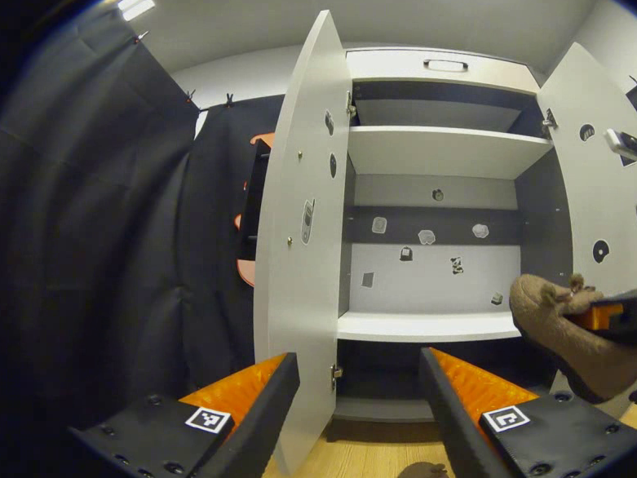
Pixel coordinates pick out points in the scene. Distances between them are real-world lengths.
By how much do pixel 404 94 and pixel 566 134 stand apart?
0.449m

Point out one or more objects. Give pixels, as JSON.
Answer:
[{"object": "shelf", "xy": [425, 325]}]

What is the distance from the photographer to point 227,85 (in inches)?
60.81

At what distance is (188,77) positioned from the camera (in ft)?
5.560

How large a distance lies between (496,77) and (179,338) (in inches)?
60.85

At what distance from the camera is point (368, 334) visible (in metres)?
0.428

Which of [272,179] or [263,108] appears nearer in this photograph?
[272,179]

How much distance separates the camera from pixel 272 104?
120.0cm

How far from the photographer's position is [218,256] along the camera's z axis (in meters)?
1.113

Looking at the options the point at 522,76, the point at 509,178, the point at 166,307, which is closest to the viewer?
the point at 522,76

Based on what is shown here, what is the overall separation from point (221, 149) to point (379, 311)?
1.083 meters

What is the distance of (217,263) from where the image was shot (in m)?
1.110

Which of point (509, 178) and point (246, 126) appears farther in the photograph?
point (246, 126)

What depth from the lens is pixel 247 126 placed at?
119.3 cm

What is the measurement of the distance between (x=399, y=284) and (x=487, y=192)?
0.444m

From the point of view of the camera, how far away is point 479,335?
36.6 cm

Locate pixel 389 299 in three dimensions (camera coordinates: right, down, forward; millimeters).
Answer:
(213, 214, 760)

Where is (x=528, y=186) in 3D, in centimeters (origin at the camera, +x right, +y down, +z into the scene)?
(59.4, -17.2, 55.7)
